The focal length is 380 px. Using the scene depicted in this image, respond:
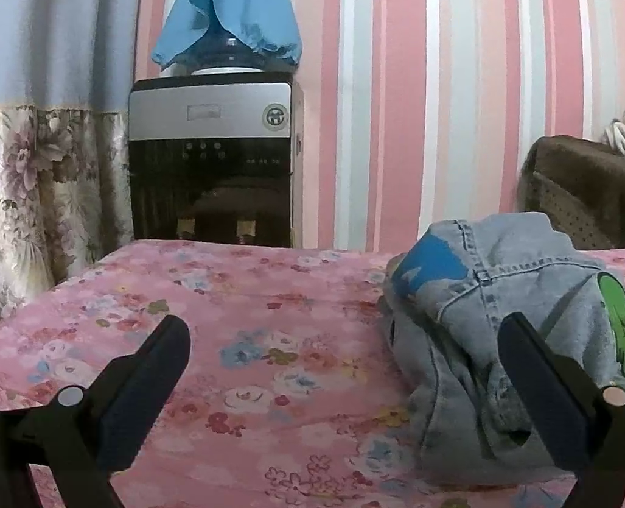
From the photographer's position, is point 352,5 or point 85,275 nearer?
point 85,275

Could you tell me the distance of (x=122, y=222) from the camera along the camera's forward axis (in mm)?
964

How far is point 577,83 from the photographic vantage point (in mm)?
839

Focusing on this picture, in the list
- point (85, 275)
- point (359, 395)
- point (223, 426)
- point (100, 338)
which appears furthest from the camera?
point (85, 275)

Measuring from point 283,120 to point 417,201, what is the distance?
502 mm

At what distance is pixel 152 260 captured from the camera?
1.715 feet

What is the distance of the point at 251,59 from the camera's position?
0.739m

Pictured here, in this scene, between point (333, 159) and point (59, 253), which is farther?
point (333, 159)

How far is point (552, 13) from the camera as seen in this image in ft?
2.546

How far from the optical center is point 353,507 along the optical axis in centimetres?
16.9

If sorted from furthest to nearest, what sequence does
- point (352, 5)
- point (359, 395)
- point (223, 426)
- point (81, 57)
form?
point (352, 5), point (81, 57), point (359, 395), point (223, 426)

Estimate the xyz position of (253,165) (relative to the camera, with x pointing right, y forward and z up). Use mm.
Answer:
(-113, 694, 165)

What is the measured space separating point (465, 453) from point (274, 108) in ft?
2.065

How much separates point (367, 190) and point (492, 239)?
751mm

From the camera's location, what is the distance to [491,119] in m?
0.910

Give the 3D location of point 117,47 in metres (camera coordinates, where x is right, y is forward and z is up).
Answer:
(-0.554, 0.825, 0.547)

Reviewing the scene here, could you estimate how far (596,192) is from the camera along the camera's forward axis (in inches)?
24.51

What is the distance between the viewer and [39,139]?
1.795 ft

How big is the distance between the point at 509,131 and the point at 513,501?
3.297 feet

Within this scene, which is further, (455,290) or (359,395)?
(359,395)

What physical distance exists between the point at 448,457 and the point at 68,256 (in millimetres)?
752

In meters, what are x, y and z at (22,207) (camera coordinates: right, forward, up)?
(-0.477, 0.479, 0.059)

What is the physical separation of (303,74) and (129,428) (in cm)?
99.2
